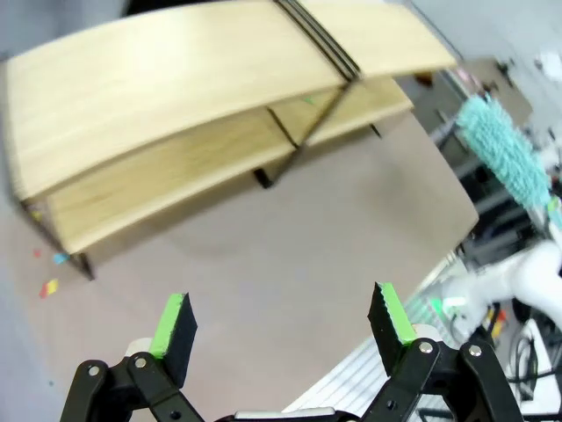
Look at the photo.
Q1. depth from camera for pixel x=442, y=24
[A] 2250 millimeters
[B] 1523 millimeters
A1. A

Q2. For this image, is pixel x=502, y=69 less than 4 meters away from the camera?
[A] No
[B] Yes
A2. B

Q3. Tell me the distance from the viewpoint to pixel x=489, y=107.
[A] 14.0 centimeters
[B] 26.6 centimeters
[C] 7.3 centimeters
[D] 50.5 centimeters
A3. D

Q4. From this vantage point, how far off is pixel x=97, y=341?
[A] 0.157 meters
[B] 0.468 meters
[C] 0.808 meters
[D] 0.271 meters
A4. B

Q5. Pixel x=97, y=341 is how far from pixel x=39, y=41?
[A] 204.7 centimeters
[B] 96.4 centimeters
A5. A

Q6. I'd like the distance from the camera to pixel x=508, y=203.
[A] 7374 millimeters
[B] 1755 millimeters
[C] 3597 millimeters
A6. B

